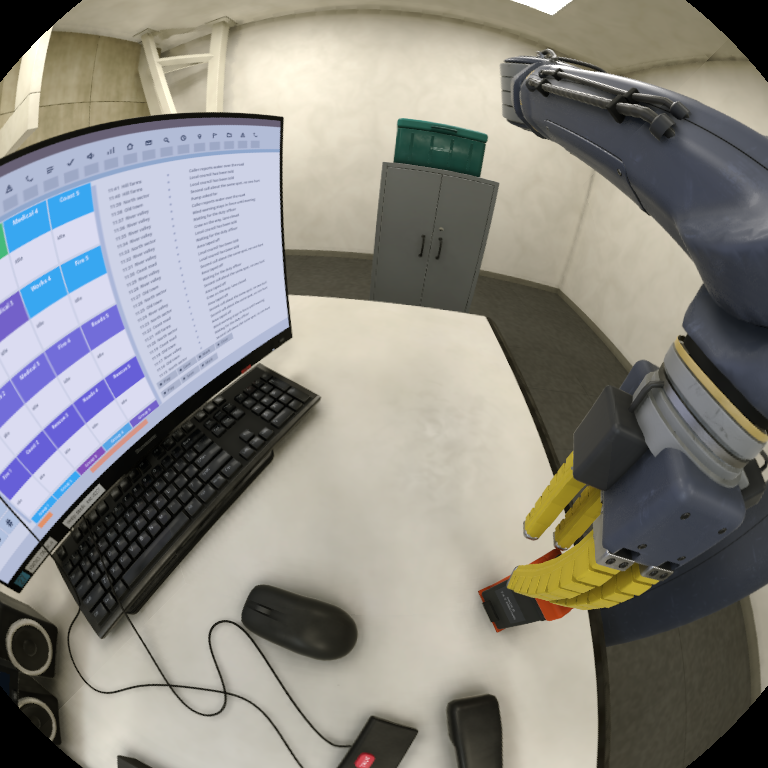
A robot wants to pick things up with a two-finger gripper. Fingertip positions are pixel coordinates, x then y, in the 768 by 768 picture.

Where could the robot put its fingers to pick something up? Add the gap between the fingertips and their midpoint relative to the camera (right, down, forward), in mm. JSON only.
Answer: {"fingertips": [[287, 658], [312, 589]], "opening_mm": 81, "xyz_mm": [-81, 230, 208]}

